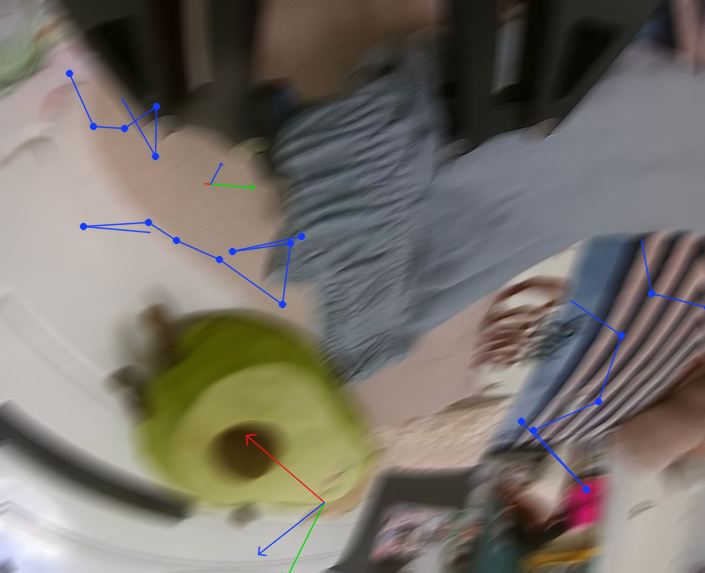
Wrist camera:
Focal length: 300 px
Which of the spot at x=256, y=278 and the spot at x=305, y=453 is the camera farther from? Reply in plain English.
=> Between the spot at x=256, y=278 and the spot at x=305, y=453, the greater distance from the camera belongs to the spot at x=305, y=453.
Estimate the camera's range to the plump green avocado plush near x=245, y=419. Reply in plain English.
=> Along the camera's viewing axis, the plump green avocado plush near x=245, y=419 is 29.9 centimetres out.
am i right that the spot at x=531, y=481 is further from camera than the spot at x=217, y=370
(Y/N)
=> Y
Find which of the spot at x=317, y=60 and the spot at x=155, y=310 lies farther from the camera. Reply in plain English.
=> Measured from the camera, the farther of the spot at x=317, y=60 and the spot at x=155, y=310 is the spot at x=155, y=310.
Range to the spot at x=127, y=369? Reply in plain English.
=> From the lens, the spot at x=127, y=369 is about 30.0 centimetres away.
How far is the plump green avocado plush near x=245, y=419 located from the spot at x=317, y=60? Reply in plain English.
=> Going straight from the plump green avocado plush near x=245, y=419 to the spot at x=317, y=60 covers 33.4 centimetres.
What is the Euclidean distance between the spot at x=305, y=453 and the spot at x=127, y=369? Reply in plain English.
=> From the spot at x=305, y=453 to the spot at x=127, y=369 it is 25.9 centimetres.
